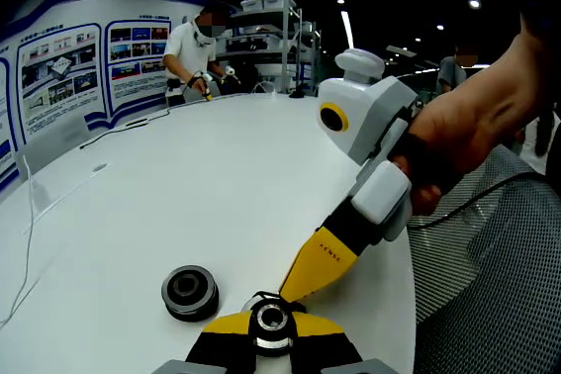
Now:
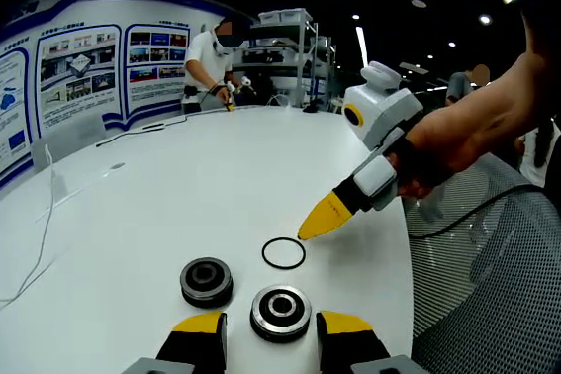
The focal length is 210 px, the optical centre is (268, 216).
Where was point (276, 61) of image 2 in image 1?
[260, 48]
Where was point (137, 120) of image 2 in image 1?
[121, 117]
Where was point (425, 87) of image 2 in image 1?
[413, 70]
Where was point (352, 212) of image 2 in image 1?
moved
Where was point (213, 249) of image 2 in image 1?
[197, 256]
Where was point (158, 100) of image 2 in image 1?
[142, 95]
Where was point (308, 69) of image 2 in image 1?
[293, 55]
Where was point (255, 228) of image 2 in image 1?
[241, 228]
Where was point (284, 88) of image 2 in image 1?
[269, 75]
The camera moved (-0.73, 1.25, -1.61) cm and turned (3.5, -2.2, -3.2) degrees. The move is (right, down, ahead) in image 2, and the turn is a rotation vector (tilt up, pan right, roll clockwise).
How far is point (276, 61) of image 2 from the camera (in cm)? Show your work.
Same point in image 1: (260, 48)
Lens distortion: too large to triangulate
Depth ≈ 201.5 cm
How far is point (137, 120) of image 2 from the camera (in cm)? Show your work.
Same point in image 1: (121, 117)
Lens distortion: too large to triangulate
Depth ≈ 188.0 cm
